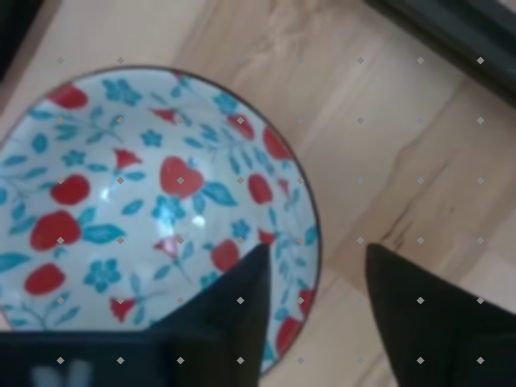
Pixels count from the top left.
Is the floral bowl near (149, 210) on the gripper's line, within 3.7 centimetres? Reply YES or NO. NO
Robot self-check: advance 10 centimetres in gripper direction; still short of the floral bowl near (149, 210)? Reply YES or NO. NO
